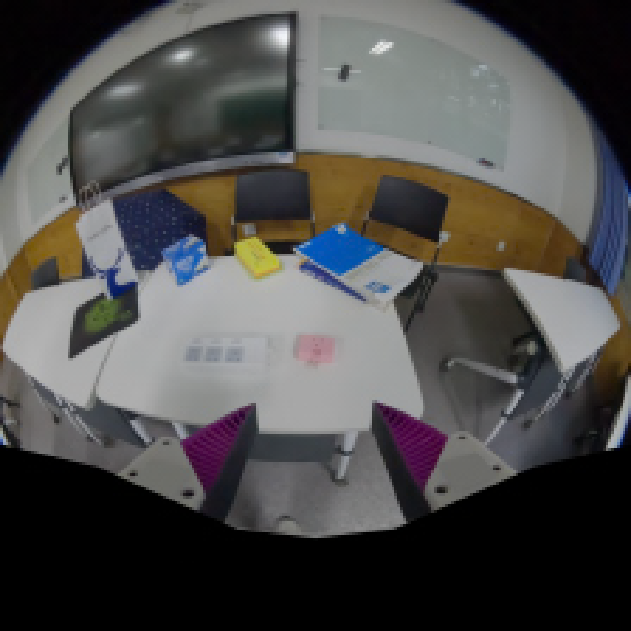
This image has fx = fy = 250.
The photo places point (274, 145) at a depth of 1.2 meters.
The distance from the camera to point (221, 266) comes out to 0.7 meters.
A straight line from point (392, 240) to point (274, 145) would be 1.1 meters long.
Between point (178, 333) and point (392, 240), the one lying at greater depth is point (392, 240).
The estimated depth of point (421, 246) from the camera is 1.9 meters.
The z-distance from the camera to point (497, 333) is 1.6 meters.
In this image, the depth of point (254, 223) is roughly 1.6 meters.
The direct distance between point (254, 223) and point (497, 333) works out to 2.1 meters.
